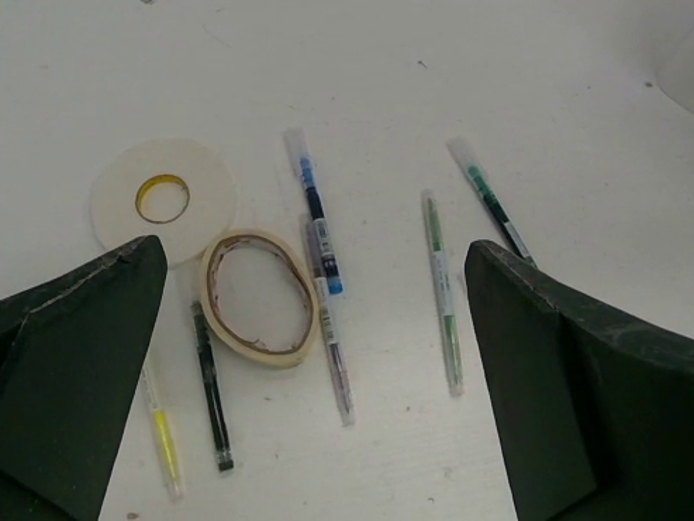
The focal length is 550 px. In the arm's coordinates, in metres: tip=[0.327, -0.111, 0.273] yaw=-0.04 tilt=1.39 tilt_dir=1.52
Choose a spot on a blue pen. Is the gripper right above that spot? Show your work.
Blue pen: pixel (294, 140)
Going straight down, the gripper lands at: (306, 396)
Gap right in the picture ≈ -0.015 m
Gap up in the picture ≈ 0.201 m
Picture right, in the arm's axes = (cos(yaw), sin(yaw)) = (cos(-0.04), sin(-0.04)) = (0.999, -0.040)
Picture up, in the arm's axes = (-sin(yaw), cos(yaw)) = (0.040, 0.999)
Move = gap right · picture right + gap up · picture up = -0.015 · (0.999, -0.040) + 0.201 · (0.040, 0.999) = (-0.007, 0.201) m
New position = tip + move = (0.327, -0.111) + (-0.007, 0.201) = (0.320, 0.090) m
Length of the move = √((-0.007)² + 0.201²) = 0.201 m
Lined up (within 0.02 m)? 0.201 ≥ 0.02, so no
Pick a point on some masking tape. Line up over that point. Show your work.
Masking tape: pixel (232, 240)
Going straight down, the gripper lands at: (306, 396)
Gap right in the picture ≈ -0.057 m
Gap up in the picture ≈ 0.108 m
Picture right, in the arm's axes = (cos(yaw), sin(yaw)) = (cos(-0.04), sin(-0.04)) = (0.999, -0.040)
Picture up, in the arm's axes = (-sin(yaw), cos(yaw)) = (0.040, 0.999)
Move = gap right · picture right + gap up · picture up = -0.057 · (0.999, -0.040) + 0.108 · (0.040, 0.999) = (-0.053, 0.110) m
New position = tip + move = (0.327, -0.111) + (-0.053, 0.110) = (0.274, -0.001) m
Length of the move = √((-0.053)² + 0.110²) = 0.122 m
Lined up before the move (within 0.02 m)? 0.122 ≥ 0.02, so no
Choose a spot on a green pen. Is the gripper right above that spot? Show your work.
Green pen: pixel (432, 218)
Going straight down, the gripper lands at: (306, 396)
Gap right in the picture ≈ 0.094 m
Gap up in the picture ≈ 0.130 m
Picture right, in the arm's axes = (cos(yaw), sin(yaw)) = (cos(-0.04), sin(-0.04)) = (0.999, -0.040)
Picture up, in the arm's axes = (-sin(yaw), cos(yaw)) = (0.040, 0.999)
Move = gap right · picture right + gap up · picture up = 0.094 · (0.999, -0.040) + 0.130 · (0.040, 0.999) = (0.099, 0.126) m
New position = tip + move = (0.327, -0.111) + (0.099, 0.126) = (0.426, 0.015) m
Length of the move = √(0.099² + 0.126²) = 0.160 m
Lined up (within 0.02 m)? 0.160 ≥ 0.02, so no
